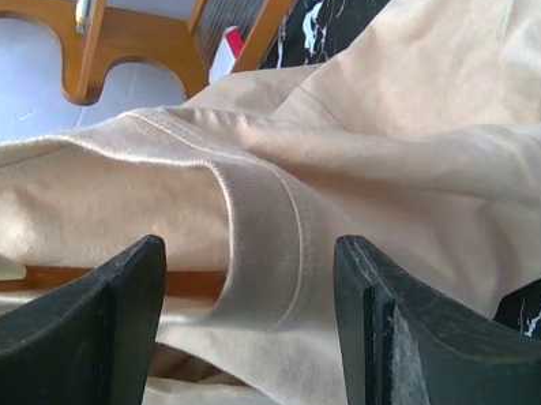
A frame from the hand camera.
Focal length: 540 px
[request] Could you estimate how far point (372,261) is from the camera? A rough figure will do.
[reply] 12 centimetres, roughly.
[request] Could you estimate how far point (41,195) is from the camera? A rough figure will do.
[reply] 19 centimetres, roughly.
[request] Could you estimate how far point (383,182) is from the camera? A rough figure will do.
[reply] 19 centimetres, roughly.
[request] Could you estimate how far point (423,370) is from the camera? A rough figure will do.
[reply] 8 centimetres, roughly.
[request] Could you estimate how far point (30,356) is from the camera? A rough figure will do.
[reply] 7 centimetres, roughly.
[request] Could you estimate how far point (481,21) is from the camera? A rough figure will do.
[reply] 26 centimetres, roughly.
